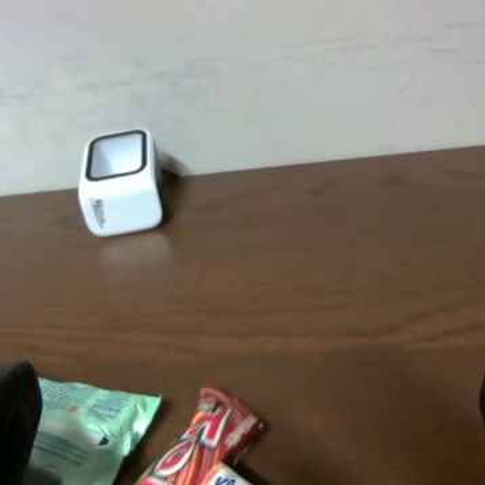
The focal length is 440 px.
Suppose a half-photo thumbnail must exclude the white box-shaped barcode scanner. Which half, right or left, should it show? Right
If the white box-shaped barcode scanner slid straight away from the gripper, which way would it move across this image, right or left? Left
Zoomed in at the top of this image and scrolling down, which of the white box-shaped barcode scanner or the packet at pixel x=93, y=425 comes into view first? The white box-shaped barcode scanner
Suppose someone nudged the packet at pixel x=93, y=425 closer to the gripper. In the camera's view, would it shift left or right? Right
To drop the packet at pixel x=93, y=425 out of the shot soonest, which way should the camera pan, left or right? Right
